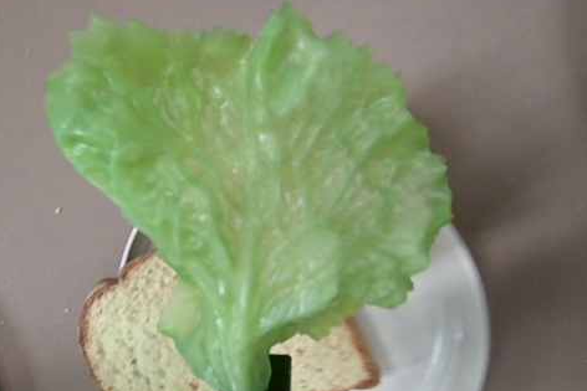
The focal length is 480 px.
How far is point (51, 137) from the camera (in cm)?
30.0
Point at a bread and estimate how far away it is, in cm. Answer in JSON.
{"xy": [144, 377], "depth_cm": 25.8}
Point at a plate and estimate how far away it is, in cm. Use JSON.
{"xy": [429, 344], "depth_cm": 25.4}
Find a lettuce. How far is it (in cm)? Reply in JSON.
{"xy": [271, 160], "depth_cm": 12.2}
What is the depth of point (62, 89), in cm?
12.1
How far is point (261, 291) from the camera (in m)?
0.12
